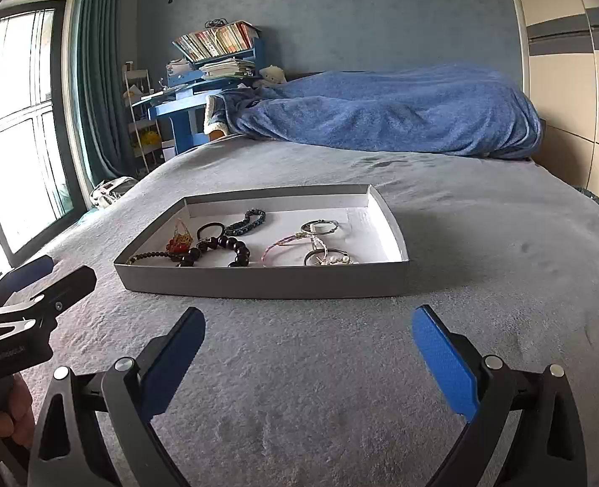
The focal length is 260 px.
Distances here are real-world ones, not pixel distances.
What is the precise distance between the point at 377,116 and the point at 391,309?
2.727ft

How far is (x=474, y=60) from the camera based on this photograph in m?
1.101

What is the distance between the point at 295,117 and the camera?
93.5 centimetres

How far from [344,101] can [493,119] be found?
1.873 ft

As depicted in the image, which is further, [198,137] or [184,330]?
[198,137]

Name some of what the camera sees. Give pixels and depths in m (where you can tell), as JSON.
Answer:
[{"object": "shallow grey cardboard tray", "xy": [266, 286], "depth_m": 0.214}, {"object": "silver ring", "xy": [320, 227]}, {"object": "black bead bracelet", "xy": [224, 243]}, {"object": "teal bead bracelet", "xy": [247, 219]}, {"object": "pink bracelet", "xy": [291, 244]}]

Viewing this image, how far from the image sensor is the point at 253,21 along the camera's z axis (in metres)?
1.312

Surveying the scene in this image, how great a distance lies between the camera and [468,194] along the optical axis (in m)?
0.414

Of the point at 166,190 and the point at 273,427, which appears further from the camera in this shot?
the point at 166,190

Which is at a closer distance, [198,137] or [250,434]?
[250,434]

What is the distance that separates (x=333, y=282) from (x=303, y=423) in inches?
4.46

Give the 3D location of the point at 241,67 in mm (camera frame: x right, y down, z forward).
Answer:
(-314, -928, 1112)

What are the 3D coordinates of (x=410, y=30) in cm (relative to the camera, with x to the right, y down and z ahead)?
(70.9, -137.7, 112.9)

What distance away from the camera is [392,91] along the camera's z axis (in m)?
0.892

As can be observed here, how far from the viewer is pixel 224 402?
139 mm

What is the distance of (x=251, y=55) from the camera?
53.17 inches

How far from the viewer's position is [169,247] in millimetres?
298

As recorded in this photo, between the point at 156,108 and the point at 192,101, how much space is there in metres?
0.332
